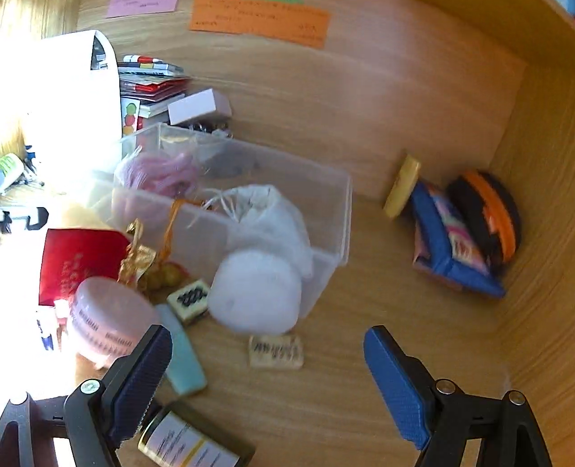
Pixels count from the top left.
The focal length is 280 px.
Query: The surface at (423, 357) closer than 30 cm to the lens? Write 1 for yes and 0 for no.
Result: 1
Query: Does the surface at (64, 350) fall at a range of less than 30 cm from the camera? Write 1 for yes and 0 for no.
Result: 1
Query: Which would the camera see as farther away: the surface at (351, 111) or the surface at (364, 379)?
Result: The surface at (351, 111)
Query: Would you say the surface at (375, 335) lies more than 4 cm from where the camera is? Write 1 for yes and 0 for no.
Result: 1
